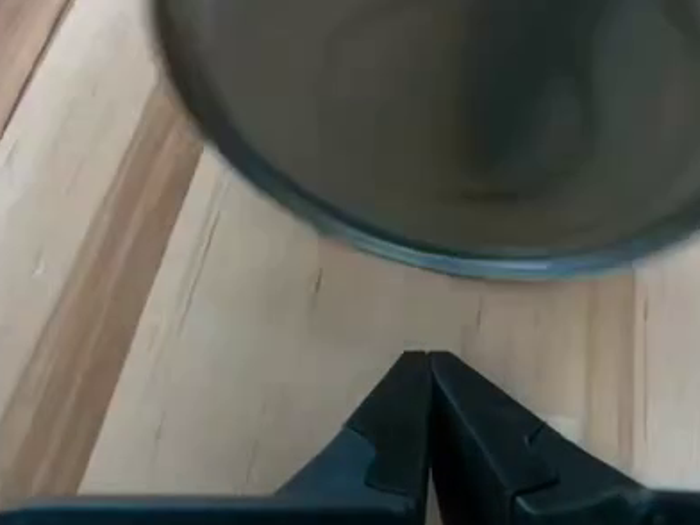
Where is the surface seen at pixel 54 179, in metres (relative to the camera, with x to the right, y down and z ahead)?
(-0.063, -0.018, 0.127)

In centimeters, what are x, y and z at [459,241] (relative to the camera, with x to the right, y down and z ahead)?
(2.3, -0.4, 12.0)

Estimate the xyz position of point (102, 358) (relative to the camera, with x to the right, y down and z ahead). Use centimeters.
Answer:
(-4.7, 1.8, 11.2)

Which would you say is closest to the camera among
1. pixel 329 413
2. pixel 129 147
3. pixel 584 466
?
pixel 584 466

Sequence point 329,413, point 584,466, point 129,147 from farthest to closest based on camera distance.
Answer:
point 129,147
point 329,413
point 584,466

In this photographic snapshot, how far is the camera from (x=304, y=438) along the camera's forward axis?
106 mm

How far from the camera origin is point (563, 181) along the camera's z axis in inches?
5.01

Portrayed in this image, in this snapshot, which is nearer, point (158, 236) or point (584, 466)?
point (584, 466)

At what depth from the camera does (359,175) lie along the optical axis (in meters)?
0.126

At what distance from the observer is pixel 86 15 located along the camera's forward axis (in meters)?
0.146

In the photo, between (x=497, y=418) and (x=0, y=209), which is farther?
(x=0, y=209)

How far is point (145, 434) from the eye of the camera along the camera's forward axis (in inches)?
4.18

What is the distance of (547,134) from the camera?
132 millimetres

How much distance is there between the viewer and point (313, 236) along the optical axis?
123 millimetres

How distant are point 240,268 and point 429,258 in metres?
0.039

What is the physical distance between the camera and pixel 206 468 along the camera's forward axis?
0.341ft

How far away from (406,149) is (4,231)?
0.282 feet

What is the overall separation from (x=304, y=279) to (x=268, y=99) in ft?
0.147

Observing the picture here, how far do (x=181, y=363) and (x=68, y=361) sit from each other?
0.021 metres

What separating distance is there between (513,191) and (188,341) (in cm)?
7.5

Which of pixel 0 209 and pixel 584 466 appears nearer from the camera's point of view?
pixel 584 466

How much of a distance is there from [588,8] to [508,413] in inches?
4.65

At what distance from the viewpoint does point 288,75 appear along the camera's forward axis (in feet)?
0.452
